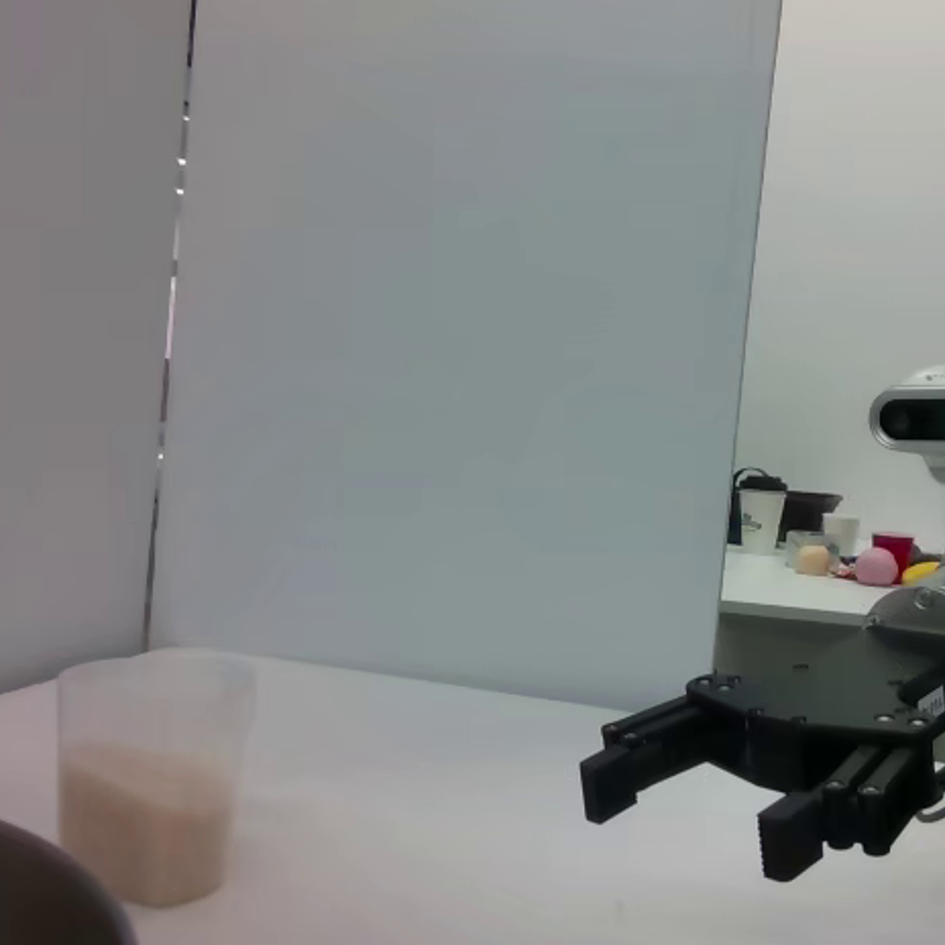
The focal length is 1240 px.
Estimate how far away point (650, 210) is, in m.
0.787
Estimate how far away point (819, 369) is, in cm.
216.9
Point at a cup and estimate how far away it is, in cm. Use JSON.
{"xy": [155, 770], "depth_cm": 45.8}
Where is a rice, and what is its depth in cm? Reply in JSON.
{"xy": [147, 823], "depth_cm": 45.7}
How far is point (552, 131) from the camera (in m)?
0.797
